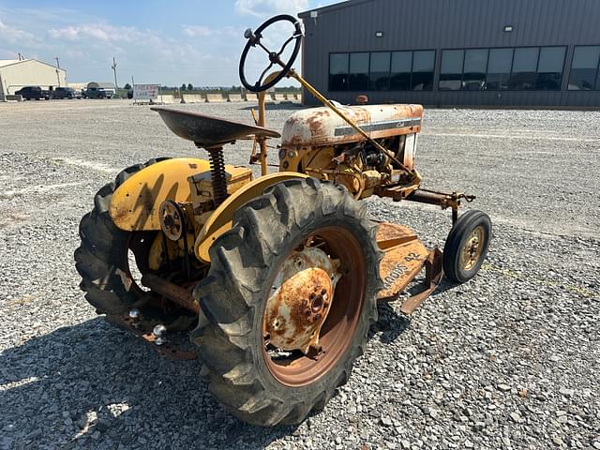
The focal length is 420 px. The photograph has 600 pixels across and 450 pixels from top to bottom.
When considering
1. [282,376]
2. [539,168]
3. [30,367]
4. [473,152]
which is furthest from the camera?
[473,152]

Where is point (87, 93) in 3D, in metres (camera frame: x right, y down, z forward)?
(-26.03, -16.15, 51.97)

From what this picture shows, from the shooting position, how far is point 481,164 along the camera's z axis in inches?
389

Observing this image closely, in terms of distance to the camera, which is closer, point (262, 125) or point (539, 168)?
point (262, 125)

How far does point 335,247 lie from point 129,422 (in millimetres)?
1593

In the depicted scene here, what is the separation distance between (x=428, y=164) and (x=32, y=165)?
9.38 metres

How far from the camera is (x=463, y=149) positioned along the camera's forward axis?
38.2 ft

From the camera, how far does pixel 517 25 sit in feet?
69.2

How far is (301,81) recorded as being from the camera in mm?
3354

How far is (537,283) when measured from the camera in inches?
161

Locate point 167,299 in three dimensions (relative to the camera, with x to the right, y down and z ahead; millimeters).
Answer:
(-929, 522, 2969)

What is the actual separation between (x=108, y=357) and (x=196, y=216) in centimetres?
126

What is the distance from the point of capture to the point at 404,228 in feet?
14.1

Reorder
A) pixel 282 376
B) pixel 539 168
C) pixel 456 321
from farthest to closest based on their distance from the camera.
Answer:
pixel 539 168
pixel 456 321
pixel 282 376

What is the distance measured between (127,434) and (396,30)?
24637 millimetres

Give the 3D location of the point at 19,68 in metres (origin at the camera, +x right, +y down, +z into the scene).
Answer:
(-43.51, -24.19, 65.69)

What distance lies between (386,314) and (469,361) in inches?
30.2

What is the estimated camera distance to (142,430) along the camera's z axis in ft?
7.89

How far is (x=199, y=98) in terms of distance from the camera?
129 ft

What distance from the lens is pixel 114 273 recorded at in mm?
2750

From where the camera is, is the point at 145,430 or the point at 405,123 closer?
the point at 145,430

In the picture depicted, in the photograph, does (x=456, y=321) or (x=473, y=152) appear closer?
(x=456, y=321)

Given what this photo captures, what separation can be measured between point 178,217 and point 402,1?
2439 centimetres
